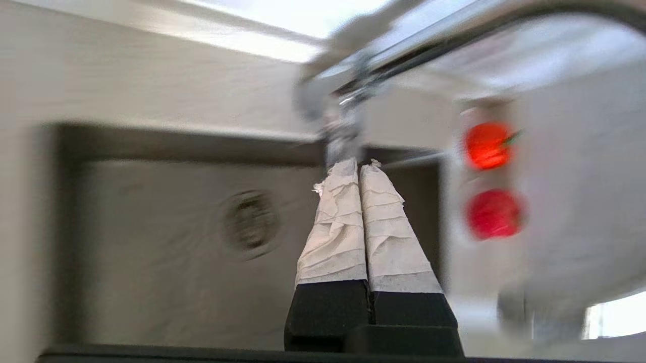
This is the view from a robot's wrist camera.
Now determine: the spot at (x=29, y=65) or the spot at (x=585, y=148), which is farther from the camera? -> The spot at (x=585, y=148).
Give the 3D distance separating the spot at (x=585, y=148) and the spot at (x=627, y=310). No need to be exact. -> Approx. 224 millimeters.
The spot at (x=387, y=37) is how far from the spot at (x=520, y=237)? No need to be exact. -> Approx. 407 millimeters.
Depth to the spot at (x=520, y=237), please. No need to be exact. -> Approx. 546 millimeters.
Give me the range from the camera to the spot at (x=627, y=310). No need to be exact. -> Approx. 433 millimeters.
Give me the direct distance from the spot at (x=57, y=241) to the spot at (x=29, y=65). No need to be exact. -> Approx. 146 millimeters.
Range to the spot at (x=465, y=289)? No need to be exact. -> Approx. 530 millimeters.
